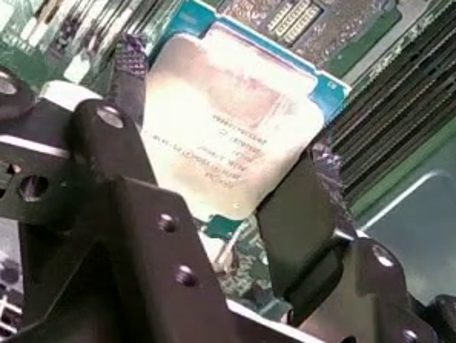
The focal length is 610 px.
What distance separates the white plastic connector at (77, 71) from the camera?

23.1 cm.

